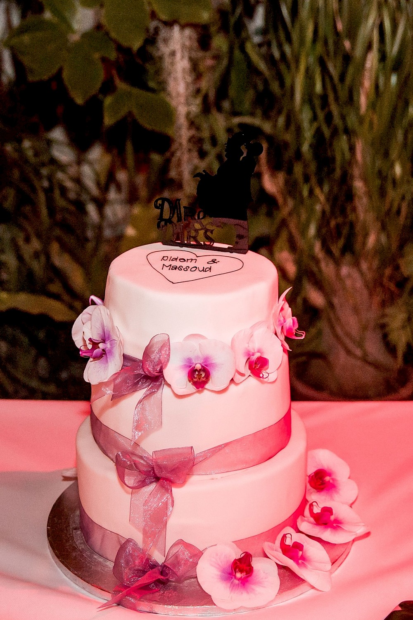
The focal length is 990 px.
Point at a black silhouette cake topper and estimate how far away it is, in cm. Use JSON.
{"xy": [215, 203], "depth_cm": 119.4}
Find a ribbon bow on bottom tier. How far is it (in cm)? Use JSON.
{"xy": [153, 488], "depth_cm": 109.8}
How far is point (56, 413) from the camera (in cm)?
157.3
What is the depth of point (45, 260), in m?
1.58
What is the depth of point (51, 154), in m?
1.53
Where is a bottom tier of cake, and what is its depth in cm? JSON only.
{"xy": [202, 497], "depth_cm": 109.8}
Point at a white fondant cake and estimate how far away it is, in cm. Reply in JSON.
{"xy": [204, 410], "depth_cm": 108.0}
